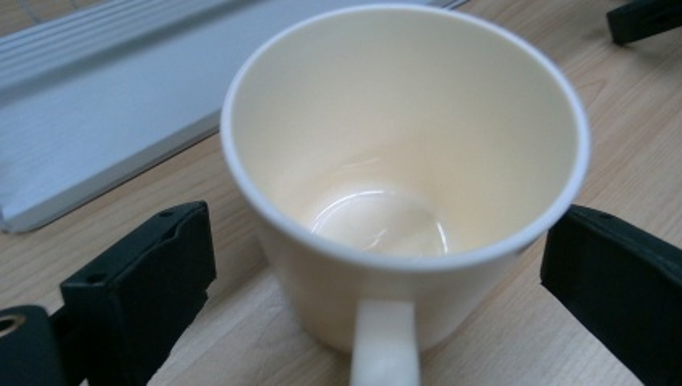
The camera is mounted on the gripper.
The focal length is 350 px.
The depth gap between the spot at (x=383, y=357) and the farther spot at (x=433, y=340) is 0.060 meters.
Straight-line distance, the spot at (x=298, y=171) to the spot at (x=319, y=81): 0.037 meters.
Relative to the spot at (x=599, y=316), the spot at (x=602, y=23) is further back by 0.181 meters.
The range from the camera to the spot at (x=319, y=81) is 0.112 meters.
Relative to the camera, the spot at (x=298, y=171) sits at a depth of 0.135 meters.
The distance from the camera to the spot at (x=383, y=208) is 0.166 meters.
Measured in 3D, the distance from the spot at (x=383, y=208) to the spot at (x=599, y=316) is 0.101 meters.
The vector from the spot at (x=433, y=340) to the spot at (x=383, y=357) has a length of 0.068 meters.
